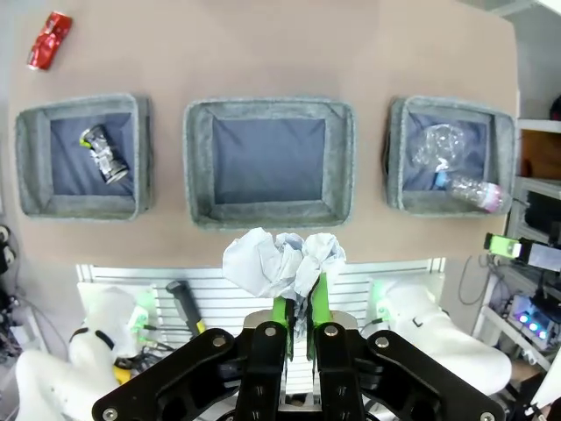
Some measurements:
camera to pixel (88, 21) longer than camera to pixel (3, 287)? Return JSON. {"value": false}
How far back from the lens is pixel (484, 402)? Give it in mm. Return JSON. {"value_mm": 71}
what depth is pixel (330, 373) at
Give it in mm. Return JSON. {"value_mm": 92}
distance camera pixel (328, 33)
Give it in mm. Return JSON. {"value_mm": 562}
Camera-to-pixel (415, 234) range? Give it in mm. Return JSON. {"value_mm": 663}
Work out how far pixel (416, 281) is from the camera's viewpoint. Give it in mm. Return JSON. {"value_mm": 753}
